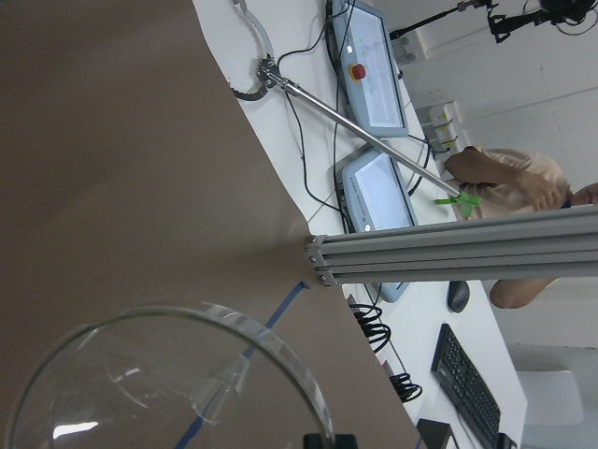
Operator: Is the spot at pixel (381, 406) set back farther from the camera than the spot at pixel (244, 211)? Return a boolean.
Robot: True
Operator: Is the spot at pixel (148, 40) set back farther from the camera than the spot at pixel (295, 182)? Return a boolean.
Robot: False
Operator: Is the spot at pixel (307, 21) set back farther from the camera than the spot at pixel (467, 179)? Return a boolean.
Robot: False
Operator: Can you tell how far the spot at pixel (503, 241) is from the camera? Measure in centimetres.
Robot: I'd say 41.5cm.
